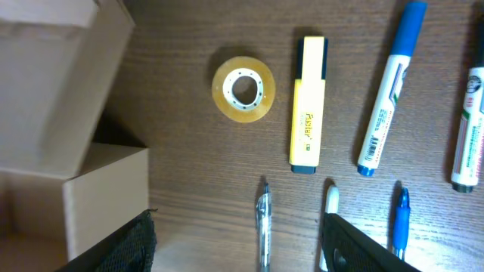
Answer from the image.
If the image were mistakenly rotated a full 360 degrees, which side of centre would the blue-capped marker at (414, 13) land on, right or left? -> right
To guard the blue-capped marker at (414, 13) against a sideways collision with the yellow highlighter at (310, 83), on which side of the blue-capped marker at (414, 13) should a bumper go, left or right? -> left
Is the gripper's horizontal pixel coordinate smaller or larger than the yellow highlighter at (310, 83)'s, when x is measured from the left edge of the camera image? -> smaller
